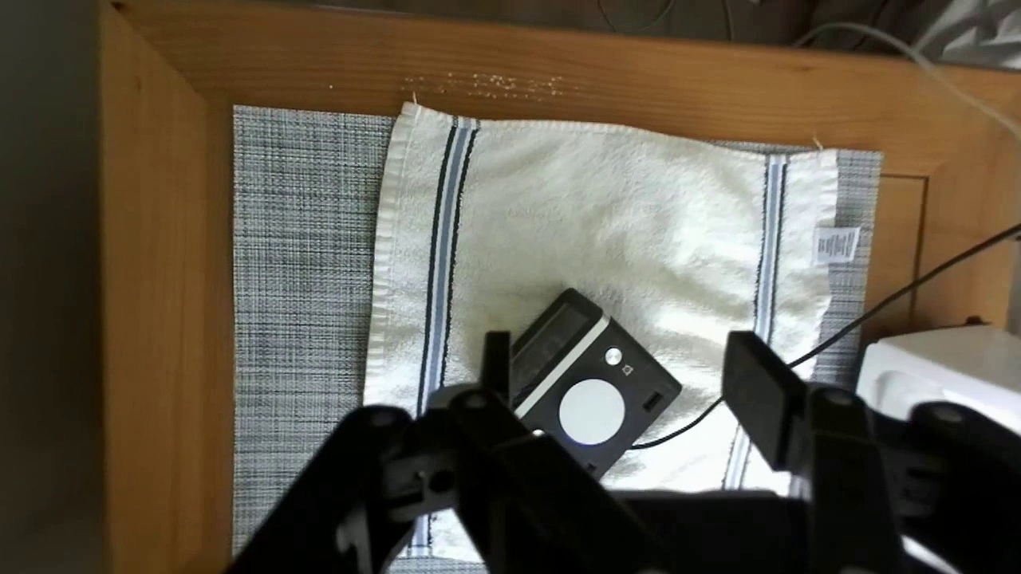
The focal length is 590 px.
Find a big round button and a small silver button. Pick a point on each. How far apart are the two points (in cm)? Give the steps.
Big round button: at (593, 401), depth ≈ 35.0 cm
Small silver button: at (615, 355), depth ≈ 34.9 cm
Difference in the image plane ≈ 3.0 cm
Depth difference = 35.0 − 34.9 = 0.1 cm
Total distance = √(difference in the image plane² + depth difference²) = √(3.0² + 0.1²) = 3.0 cm
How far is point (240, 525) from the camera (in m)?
0.395
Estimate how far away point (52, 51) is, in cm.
37.8
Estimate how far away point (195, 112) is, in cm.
36.7
